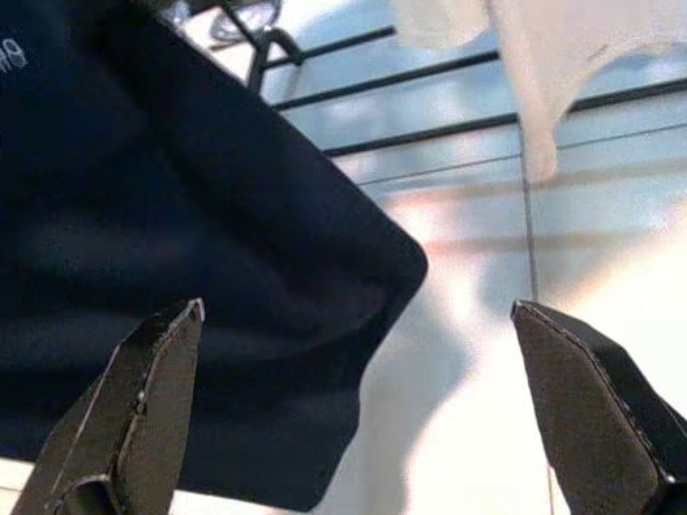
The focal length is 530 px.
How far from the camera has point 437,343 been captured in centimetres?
76.6

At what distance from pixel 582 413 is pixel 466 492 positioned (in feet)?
2.148

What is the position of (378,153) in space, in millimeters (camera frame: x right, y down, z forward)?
(62, -187, 946)

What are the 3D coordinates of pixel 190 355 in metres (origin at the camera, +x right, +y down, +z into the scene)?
(-0.030, 0.019, 0.102)

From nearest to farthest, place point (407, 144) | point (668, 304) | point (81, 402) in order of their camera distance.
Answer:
point (81, 402) < point (668, 304) < point (407, 144)

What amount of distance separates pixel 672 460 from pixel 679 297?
706mm

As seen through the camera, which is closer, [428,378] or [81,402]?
[81,402]

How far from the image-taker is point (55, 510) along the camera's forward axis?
0.061 meters

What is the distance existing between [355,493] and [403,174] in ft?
1.665

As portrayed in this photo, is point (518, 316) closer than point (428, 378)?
Yes

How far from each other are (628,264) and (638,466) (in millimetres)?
722

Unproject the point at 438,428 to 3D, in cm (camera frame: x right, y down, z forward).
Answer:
(12.7, 23.0, 71.7)

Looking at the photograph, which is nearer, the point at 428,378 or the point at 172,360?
the point at 172,360

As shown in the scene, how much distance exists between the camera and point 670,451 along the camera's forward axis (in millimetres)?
72

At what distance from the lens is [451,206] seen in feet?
2.773

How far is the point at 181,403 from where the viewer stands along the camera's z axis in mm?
94

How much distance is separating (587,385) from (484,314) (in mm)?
692

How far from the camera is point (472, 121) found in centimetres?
88.5

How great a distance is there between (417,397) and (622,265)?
325 millimetres

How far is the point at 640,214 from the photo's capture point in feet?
2.401

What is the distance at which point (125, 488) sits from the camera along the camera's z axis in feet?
0.227

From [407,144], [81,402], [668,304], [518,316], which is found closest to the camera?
[81,402]

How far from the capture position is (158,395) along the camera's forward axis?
0.268 ft
